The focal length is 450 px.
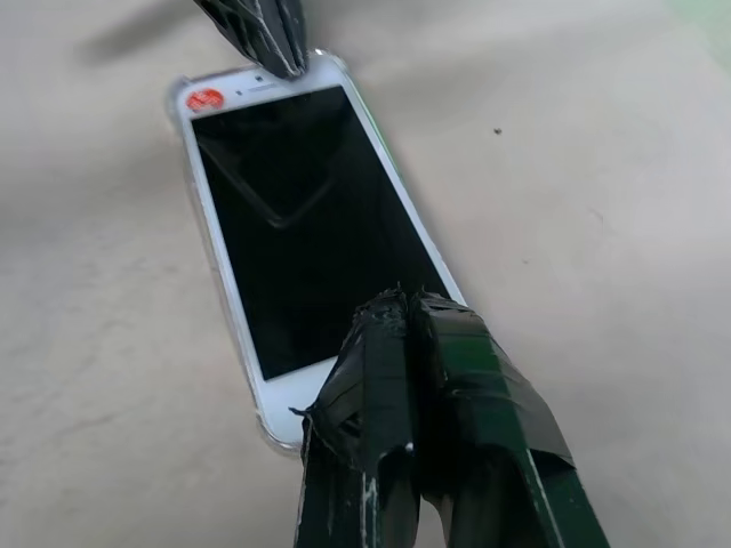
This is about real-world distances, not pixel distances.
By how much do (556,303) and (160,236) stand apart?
0.113 m

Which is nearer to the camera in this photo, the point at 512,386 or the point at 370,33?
the point at 512,386

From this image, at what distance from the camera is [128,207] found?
0.130 meters

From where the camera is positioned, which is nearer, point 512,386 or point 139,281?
point 512,386

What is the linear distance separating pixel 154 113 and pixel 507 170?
0.114 meters

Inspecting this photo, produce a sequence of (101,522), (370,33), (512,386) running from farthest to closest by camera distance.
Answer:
1. (370,33)
2. (101,522)
3. (512,386)

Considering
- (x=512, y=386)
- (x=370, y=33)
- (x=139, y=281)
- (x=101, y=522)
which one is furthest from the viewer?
(x=370, y=33)

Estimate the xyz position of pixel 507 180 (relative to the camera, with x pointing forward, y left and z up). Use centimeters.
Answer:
(14.1, -4.6, 2.9)

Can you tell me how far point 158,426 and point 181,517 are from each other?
21 mm

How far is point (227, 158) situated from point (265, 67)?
0.114ft

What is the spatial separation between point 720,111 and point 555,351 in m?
0.118

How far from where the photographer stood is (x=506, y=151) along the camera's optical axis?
0.146m

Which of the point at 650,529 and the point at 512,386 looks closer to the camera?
the point at 512,386

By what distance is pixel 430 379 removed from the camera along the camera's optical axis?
0.069 meters

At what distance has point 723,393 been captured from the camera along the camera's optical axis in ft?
0.381

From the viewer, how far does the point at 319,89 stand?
0.150 m

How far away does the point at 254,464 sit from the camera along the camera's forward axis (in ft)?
0.344

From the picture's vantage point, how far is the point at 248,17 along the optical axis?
13.2 centimetres

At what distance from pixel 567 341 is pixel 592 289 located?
0.061ft

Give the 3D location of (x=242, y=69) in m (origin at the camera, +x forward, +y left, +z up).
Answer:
(0.151, 0.039, 0.069)

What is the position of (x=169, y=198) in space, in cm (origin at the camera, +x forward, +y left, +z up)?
(13.2, 5.6, 2.2)

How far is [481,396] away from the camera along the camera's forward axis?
2.42 inches

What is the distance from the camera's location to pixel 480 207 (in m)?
0.137
